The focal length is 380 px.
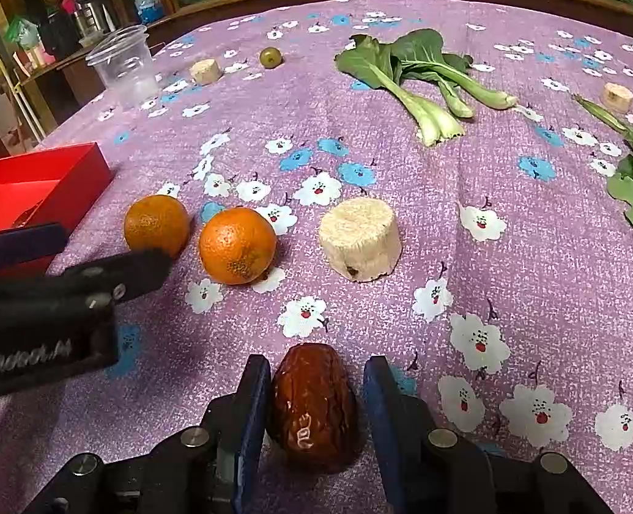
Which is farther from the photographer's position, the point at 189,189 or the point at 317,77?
the point at 317,77

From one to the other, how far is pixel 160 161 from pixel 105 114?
20.5 centimetres

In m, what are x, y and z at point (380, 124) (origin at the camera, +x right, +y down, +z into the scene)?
(0.041, -0.086, 0.232)

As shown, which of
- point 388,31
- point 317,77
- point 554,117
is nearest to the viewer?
point 554,117

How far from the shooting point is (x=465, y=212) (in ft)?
0.56

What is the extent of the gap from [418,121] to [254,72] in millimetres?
218

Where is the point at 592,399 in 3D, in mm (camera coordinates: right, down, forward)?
(100, 51, 101)

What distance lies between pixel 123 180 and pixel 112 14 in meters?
1.63

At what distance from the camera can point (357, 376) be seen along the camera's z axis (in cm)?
12.7

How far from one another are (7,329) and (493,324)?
15.7cm

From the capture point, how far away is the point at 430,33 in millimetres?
282

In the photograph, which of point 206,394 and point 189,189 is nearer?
point 206,394

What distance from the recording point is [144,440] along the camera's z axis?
12.1 cm

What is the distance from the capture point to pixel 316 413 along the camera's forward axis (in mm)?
100

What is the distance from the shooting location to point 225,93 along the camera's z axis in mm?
328

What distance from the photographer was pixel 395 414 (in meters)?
0.09

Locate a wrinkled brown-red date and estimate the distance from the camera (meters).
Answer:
[317, 406], 0.101 meters

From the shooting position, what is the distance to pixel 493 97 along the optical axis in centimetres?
22.7
